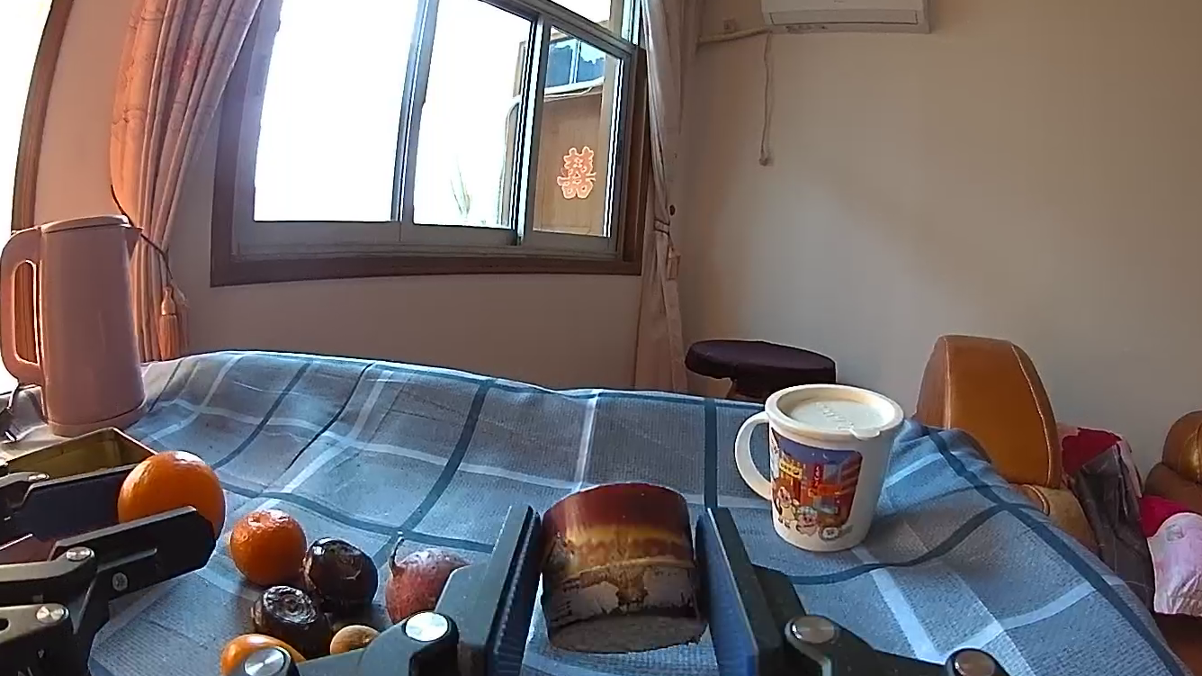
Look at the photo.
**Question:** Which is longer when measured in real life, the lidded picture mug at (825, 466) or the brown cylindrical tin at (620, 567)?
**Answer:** The lidded picture mug.

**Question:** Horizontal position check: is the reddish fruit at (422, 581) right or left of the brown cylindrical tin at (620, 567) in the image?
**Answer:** Left.

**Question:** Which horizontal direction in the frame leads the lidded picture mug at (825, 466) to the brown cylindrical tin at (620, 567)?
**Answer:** Left.

